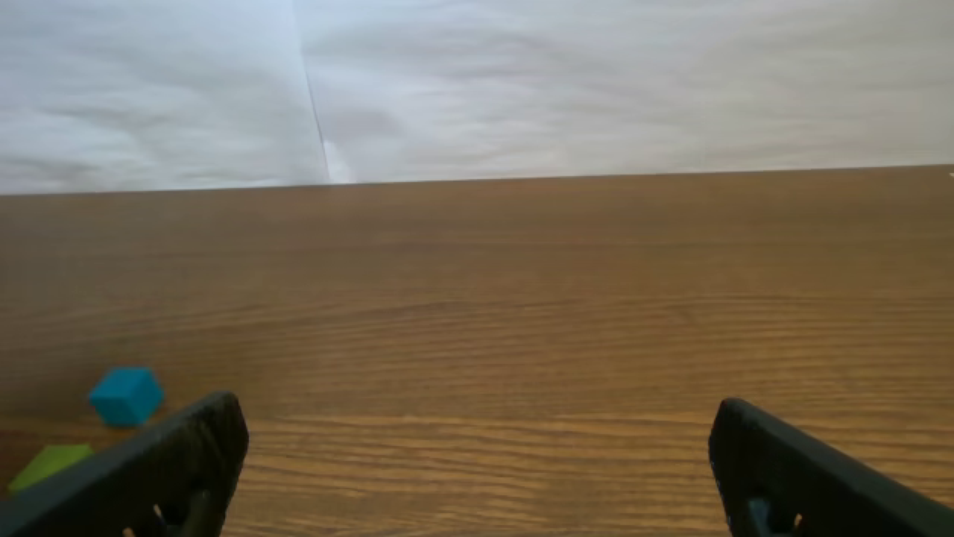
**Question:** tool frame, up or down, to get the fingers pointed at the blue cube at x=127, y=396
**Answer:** down

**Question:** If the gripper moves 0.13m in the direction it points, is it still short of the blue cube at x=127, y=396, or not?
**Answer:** yep

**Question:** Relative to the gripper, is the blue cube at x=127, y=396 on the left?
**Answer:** yep

